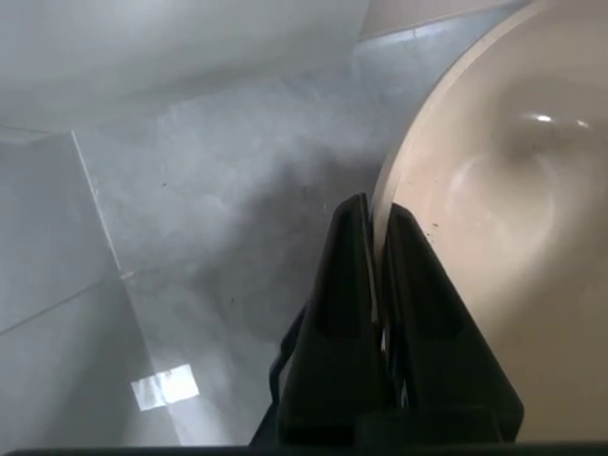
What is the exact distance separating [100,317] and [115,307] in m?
0.045

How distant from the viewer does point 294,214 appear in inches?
27.74

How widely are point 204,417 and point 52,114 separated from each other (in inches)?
22.08

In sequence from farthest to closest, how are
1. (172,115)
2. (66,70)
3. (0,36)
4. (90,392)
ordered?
(172,115)
(90,392)
(66,70)
(0,36)

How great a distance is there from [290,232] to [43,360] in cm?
37.7

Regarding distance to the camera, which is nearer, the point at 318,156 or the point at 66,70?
the point at 66,70

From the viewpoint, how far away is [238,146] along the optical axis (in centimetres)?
69.3

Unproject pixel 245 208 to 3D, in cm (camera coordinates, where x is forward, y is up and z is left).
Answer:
(70.7, 3.3, 9.9)

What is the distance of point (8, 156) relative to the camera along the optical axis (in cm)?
54.0

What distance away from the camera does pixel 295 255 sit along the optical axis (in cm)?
71.3

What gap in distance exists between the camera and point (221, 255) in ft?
2.359

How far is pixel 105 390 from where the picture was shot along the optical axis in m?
0.610

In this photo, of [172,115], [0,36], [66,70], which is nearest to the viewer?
[0,36]

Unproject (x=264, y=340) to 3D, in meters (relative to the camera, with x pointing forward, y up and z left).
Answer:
(0.734, -0.198, 0.070)

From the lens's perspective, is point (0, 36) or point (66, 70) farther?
point (66, 70)

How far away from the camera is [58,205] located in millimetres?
618

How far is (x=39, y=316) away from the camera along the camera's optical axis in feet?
1.713

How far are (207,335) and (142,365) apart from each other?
0.115 metres

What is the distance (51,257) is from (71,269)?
0.040m

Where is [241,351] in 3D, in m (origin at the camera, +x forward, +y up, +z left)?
(0.739, -0.219, 0.111)

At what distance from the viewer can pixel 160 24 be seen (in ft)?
1.003

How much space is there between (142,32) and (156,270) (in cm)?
48.6

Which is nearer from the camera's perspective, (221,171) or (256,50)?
(256,50)
